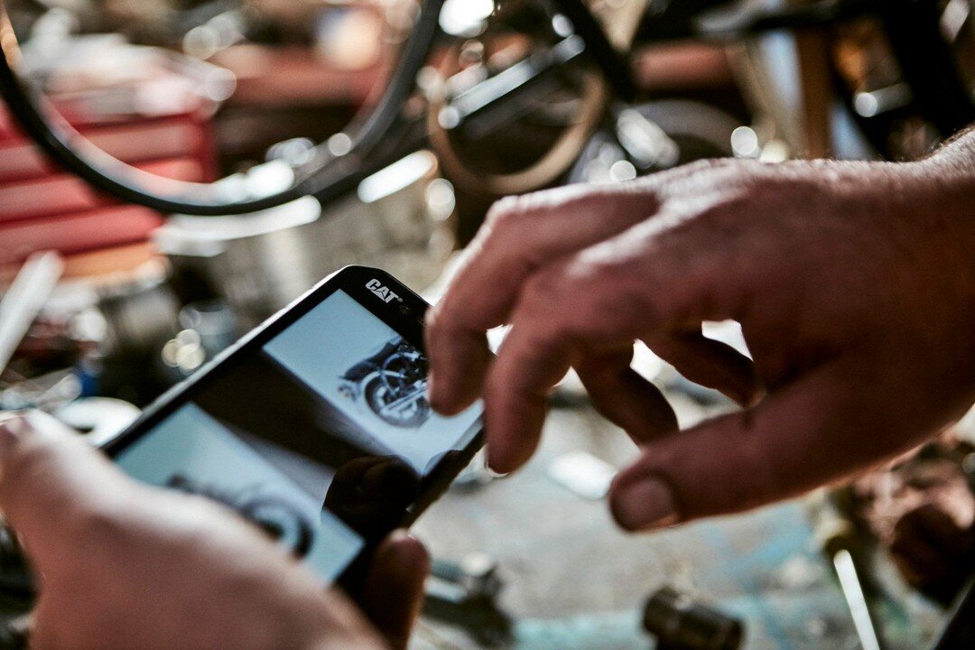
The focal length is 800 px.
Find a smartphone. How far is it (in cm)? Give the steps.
Position in the image: (314, 424)
Endpoints: (130, 474), (478, 406)
Apparent size = √((478 - 130)² + (474 - 406)²) = 355 px
True size ≈ 11.8 cm
Depth = focal length × true size / apparent size = 800 × 11.8 / 355 = 26.6 cm
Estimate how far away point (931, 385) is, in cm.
21.7
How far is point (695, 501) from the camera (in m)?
0.204
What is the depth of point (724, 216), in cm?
21.7
